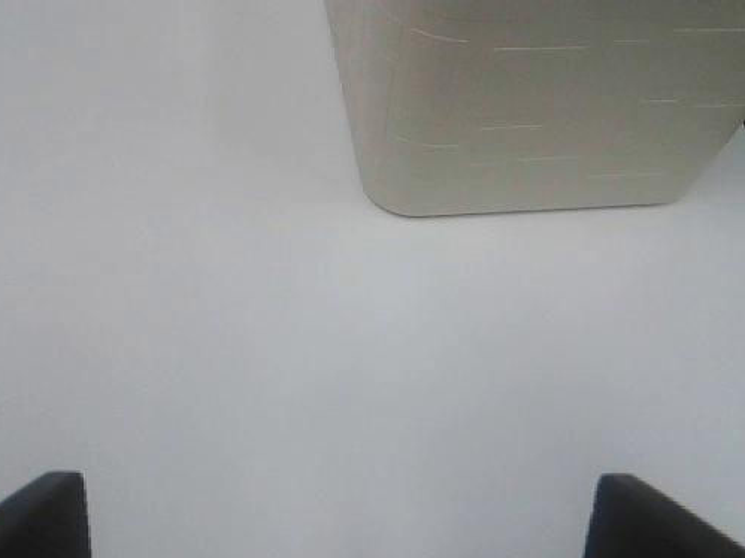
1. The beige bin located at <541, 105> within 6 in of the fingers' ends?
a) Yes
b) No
b) No
